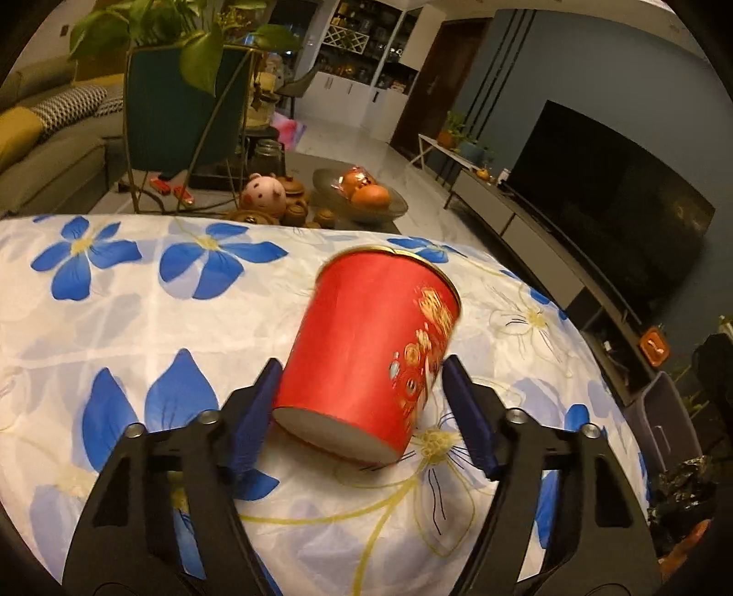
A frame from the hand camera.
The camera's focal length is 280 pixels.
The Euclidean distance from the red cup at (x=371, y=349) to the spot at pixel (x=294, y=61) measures 483.7 centimetres.
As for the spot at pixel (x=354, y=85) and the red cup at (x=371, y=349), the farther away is the spot at pixel (x=354, y=85).
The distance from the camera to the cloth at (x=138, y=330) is 10.8 centimetres.
